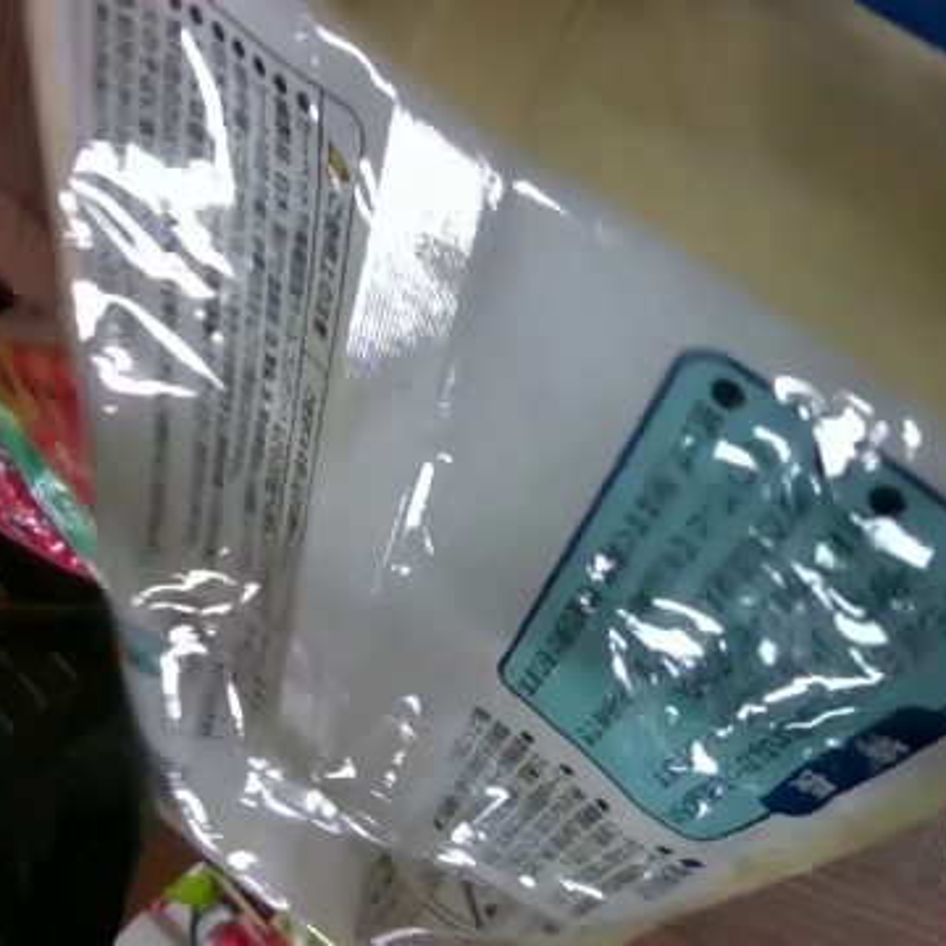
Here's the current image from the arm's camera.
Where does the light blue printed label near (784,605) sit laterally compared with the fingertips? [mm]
Right: 20mm.
